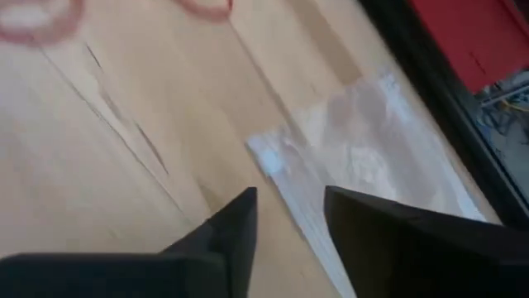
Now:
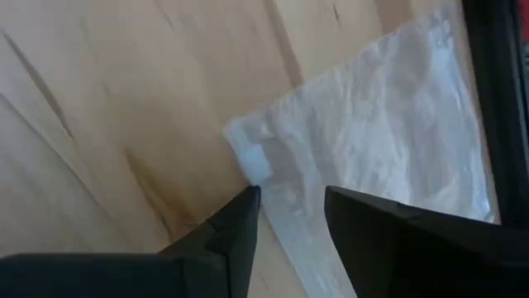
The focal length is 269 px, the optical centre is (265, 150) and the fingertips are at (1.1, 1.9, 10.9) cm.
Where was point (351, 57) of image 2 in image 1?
[322, 101]
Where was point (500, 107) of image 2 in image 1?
[454, 125]
